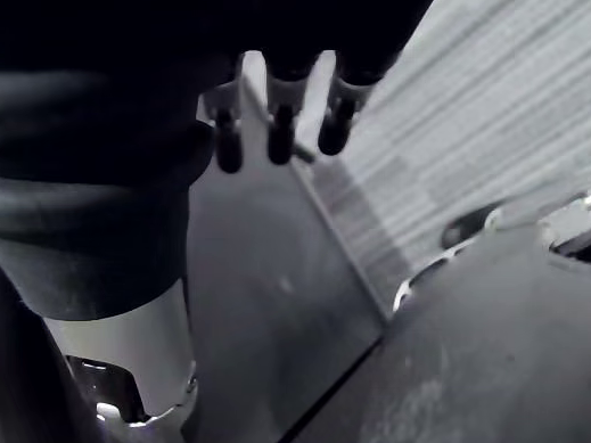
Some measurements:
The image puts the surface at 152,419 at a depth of 3 inches.
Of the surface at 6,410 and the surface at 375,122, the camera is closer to the surface at 6,410.
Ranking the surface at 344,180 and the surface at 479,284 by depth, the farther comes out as the surface at 344,180.
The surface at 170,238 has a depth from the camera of 3 inches.
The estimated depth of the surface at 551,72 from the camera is 19 inches.
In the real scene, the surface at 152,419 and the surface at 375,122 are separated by 24 inches, point to point.
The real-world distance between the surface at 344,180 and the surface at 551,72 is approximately 13 inches.
